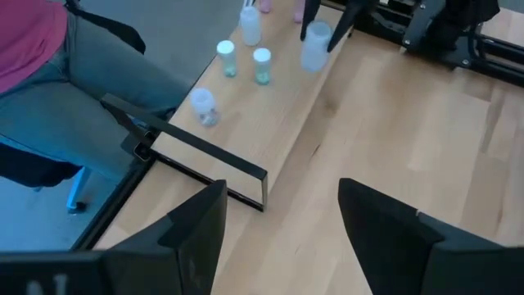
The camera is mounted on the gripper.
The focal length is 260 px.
- With a gradient filter shading the lower part of the frame, which of the white bottle at <250, 17> or the small whitish bottle at <201, 97> receives heavier shading?
- The small whitish bottle
- Is the statement 'the small whitish bottle at <201, 97> is to the right of the gripper, as the camera sees it' false or true?
- False
